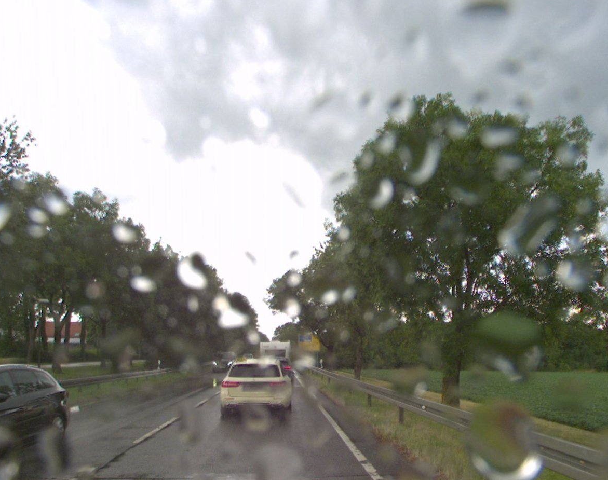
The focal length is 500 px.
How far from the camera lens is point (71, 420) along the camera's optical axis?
26.1 ft

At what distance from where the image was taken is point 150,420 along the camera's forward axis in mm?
11217

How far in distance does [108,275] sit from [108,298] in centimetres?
1030

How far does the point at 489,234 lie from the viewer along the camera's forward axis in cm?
1455

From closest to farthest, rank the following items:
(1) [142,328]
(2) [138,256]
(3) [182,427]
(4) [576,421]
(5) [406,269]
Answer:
(3) [182,427]
(5) [406,269]
(4) [576,421]
(2) [138,256]
(1) [142,328]

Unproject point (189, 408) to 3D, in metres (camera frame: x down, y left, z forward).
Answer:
(4.86, 3.43, 14.04)

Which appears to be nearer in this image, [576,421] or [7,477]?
[7,477]

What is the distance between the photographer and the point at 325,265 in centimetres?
3430

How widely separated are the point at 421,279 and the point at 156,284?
32436 mm

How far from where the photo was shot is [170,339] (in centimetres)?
4358

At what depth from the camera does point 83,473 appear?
19.5 feet

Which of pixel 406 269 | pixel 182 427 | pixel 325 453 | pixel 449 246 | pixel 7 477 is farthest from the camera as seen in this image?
pixel 406 269

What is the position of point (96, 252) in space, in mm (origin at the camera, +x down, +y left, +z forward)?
(900, 14412, 34537)

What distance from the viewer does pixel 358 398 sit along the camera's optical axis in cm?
1602

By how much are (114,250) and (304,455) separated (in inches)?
1265

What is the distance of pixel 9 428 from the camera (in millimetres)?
6337

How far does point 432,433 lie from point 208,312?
4676 cm

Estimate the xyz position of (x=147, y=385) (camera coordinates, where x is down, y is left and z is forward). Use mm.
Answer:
(7333, 8198, 24698)

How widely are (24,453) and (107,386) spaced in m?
17.9

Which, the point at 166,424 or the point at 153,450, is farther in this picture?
the point at 166,424

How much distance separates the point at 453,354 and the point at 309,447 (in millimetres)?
6122

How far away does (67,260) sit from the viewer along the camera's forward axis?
30.6 m

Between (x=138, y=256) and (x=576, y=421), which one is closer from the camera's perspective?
(x=576, y=421)
